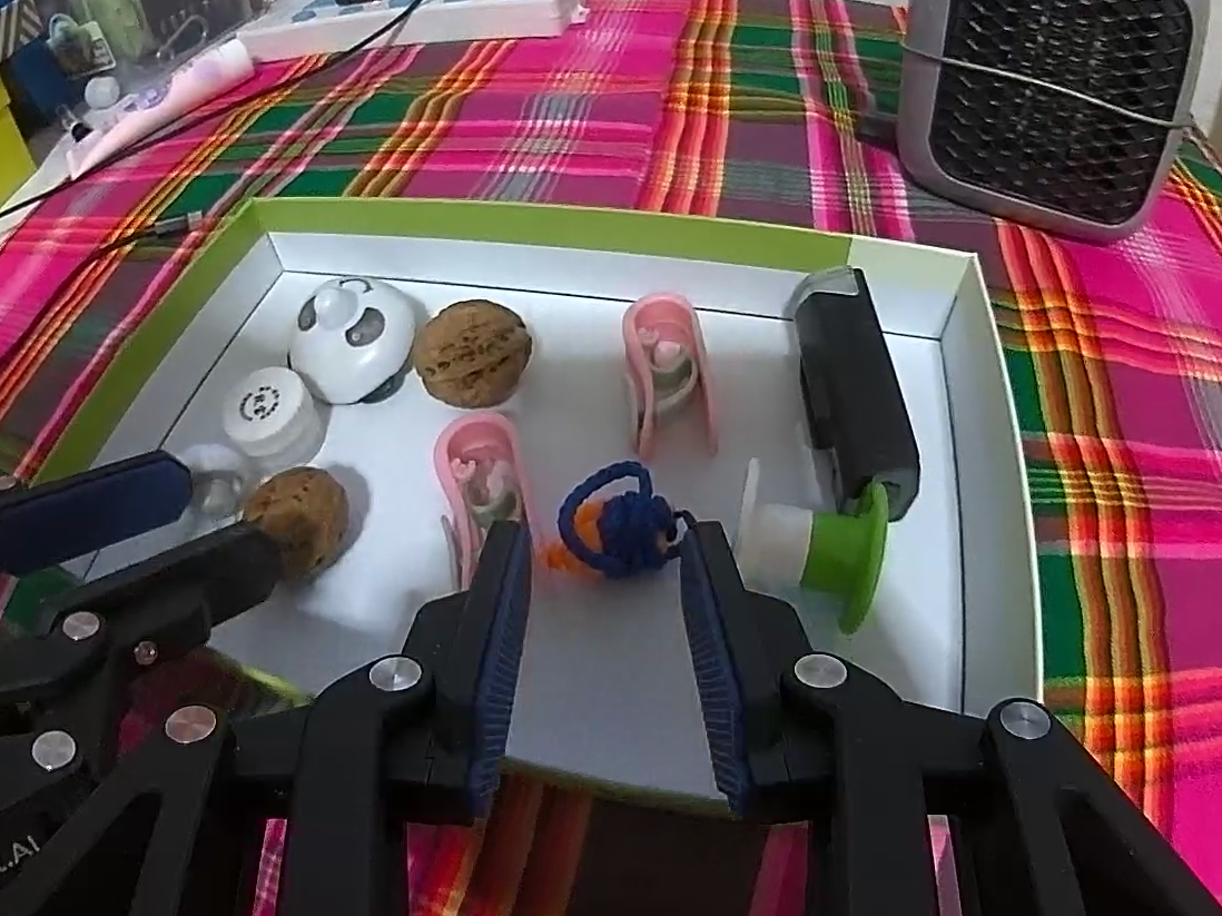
If the robot picked up the power strip and carried it to the grey heater, would that object end up farther from the camera or closer to it than where it started?
[A] farther
[B] closer
Answer:
B
Is the walnut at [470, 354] too wide relative to a 0.01 m gripper opening?
[A] Yes
[B] No
Answer:
A
Looking at the power strip, would the walnut have to come closer to the camera or go farther from it to end up there?
[A] closer
[B] farther
Answer:
B
quick one: in the image, would the walnut go down or up to get to the grey heater?
[A] up
[B] down
Answer:
A
Which horizontal direction does the grey heater take toward the walnut in this image, right or left?
[A] left
[B] right
Answer:
A
In the photo, is the power strip further right or further left than the grey heater?
[A] left
[B] right
Answer:
A
In this photo, which way must the power strip travel vertically to reach the walnut: up or down?
[A] down
[B] up
Answer:
A
